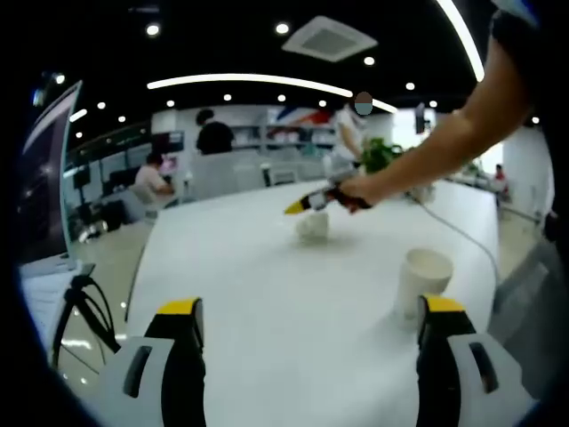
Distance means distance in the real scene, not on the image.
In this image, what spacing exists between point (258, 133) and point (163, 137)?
3.27 m

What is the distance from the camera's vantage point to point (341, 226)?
579 millimetres

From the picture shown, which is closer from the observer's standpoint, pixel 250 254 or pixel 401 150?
pixel 250 254

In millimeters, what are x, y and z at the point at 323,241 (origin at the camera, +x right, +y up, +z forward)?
(51, -58, 489)

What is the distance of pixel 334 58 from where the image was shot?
81.16 inches

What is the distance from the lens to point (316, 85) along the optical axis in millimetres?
3587

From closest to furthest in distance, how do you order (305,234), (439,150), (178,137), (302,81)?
(439,150) → (305,234) → (178,137) → (302,81)

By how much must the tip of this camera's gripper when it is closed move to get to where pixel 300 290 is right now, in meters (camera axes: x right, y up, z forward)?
(-0.004, -0.075, 0.194)

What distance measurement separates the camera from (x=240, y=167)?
1.10 metres

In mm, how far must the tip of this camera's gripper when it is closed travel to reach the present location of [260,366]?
149

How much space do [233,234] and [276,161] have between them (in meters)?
2.75

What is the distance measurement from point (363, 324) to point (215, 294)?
0.835 ft

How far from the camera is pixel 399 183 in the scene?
0.34m

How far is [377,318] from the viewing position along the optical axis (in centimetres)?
24.4

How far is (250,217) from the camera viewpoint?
0.68 m

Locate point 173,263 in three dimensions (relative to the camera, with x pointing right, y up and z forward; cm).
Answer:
(-32.2, -11.1, 38.1)

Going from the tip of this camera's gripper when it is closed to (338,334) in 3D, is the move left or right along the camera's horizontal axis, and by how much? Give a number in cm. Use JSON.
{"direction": "right", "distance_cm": 5.1}

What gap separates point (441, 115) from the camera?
3811 mm

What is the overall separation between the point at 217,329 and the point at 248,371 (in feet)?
0.29

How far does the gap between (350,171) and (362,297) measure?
0.26m

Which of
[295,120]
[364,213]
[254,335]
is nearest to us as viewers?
[254,335]

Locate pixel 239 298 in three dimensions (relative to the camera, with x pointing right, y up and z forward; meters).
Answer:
(-0.111, -0.137, 0.295)

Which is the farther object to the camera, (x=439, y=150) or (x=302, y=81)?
(x=302, y=81)

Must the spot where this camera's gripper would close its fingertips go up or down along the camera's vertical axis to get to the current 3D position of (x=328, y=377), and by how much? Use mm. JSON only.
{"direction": "down", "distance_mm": 133}

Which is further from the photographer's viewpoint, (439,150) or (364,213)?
(364,213)

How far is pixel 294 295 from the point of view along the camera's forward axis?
30.6 centimetres

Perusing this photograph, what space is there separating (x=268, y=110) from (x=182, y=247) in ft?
18.13
